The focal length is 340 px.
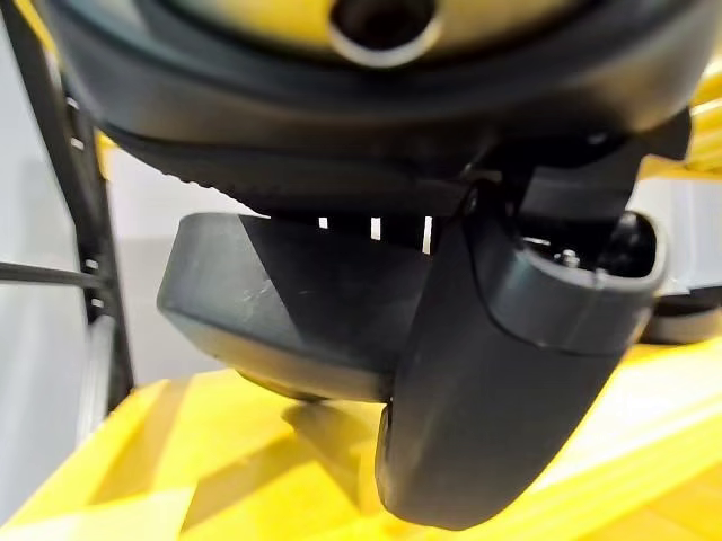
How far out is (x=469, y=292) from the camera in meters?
0.067

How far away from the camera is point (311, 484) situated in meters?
0.141

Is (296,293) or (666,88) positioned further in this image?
(296,293)

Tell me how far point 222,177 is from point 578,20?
0.189ft

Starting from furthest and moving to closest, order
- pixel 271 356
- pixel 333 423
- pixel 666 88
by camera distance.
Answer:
1. pixel 333 423
2. pixel 271 356
3. pixel 666 88

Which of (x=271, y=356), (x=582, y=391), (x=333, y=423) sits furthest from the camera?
(x=333, y=423)

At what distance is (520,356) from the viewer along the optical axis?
0.065m

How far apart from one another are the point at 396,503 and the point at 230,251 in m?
0.085

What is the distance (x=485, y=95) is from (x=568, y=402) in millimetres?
58

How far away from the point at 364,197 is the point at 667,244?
5.7 centimetres

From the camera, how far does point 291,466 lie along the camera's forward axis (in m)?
0.154

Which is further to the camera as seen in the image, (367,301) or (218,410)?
(218,410)

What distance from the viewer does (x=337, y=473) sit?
145 millimetres

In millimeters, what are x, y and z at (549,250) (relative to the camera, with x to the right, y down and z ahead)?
(32, -7, 63)

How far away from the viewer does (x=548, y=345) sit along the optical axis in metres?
0.062

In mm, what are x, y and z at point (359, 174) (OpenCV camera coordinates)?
(-3, -21, 62)

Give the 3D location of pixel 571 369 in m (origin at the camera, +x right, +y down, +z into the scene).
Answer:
(0.037, 0.015, 0.064)

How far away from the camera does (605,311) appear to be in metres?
0.059

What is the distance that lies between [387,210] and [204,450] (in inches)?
6.27

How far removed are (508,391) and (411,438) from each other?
3.0 cm

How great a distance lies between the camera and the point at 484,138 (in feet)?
0.176

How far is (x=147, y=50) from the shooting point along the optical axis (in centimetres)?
4.1

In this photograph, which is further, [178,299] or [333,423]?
[333,423]
